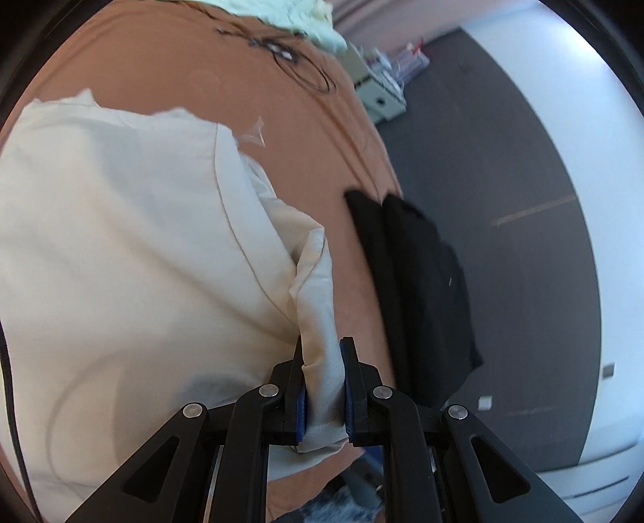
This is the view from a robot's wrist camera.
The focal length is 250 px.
- Work out how far the black folded clothing at [419, 282] is from the bed at [314, 161]. Measure in centimetres. Round it. Return JSON.
- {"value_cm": 23}
- Work out how far the surface at [504, 131] is from the cream garment at [121, 250]. Measure in centimetres. Round it. Return JSON.
- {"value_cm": 150}
- Work out how far the surface at [215, 307] is from the surface at [347, 167]. Measure in centimetres. Round it. Return JSON.
- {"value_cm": 35}
